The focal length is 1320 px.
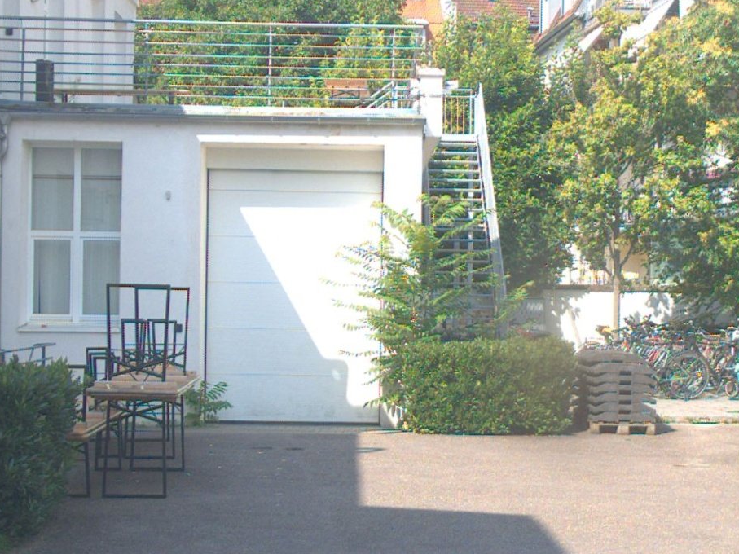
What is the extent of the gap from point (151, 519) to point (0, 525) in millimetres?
1320

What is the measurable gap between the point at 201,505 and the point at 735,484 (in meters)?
4.95

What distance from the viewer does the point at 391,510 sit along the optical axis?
382 inches

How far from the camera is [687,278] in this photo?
26.6 meters

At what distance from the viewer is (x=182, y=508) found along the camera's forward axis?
31.2ft

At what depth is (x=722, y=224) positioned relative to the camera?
82.9ft

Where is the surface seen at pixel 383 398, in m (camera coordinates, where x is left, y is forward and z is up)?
(-0.19, 17.08, -1.51)

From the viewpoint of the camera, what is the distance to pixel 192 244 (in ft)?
57.9

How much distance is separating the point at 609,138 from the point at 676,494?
1338 cm

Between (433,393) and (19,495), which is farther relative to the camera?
(433,393)

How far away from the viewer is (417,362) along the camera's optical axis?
15.7 m

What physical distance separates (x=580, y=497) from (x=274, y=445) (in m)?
4.40

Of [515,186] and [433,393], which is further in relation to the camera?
[515,186]

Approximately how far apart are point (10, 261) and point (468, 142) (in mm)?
11744

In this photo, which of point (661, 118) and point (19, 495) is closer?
point (19, 495)

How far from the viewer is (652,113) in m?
24.2

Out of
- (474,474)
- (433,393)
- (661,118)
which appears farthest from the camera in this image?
(661,118)

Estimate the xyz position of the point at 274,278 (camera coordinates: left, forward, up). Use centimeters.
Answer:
(131, 1836, -1)

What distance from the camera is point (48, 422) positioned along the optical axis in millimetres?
7852

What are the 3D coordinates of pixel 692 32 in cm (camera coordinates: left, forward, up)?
(-625, 2537, 450)

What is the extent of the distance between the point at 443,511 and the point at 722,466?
4845 millimetres

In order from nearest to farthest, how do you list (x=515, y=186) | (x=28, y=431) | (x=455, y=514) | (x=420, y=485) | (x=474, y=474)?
(x=28, y=431), (x=455, y=514), (x=420, y=485), (x=474, y=474), (x=515, y=186)

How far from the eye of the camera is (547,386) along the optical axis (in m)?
15.7
